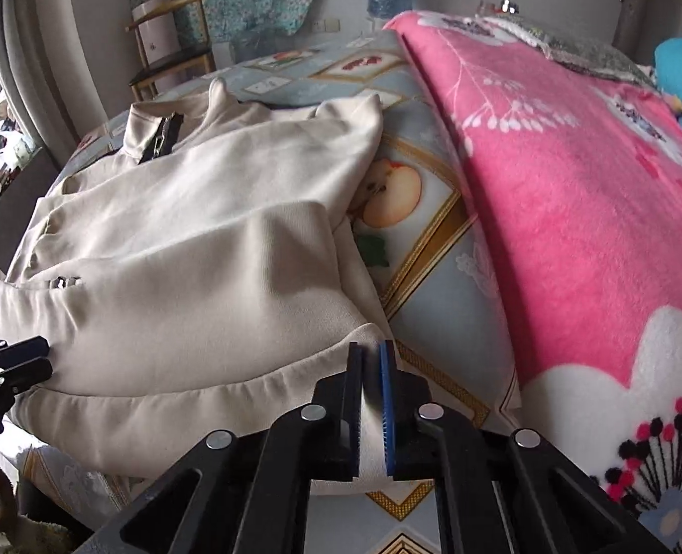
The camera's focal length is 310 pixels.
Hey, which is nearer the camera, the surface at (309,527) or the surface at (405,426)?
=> The surface at (405,426), by the look of it.
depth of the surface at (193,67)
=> 141.8 centimeters from the camera.
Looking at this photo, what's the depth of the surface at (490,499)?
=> I'd estimate 4.3 centimeters.
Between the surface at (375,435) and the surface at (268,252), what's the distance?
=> They're about 9.7 centimeters apart.
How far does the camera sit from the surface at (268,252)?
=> 14.9 centimeters from the camera.
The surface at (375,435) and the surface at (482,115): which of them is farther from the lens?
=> The surface at (482,115) sits farther back.
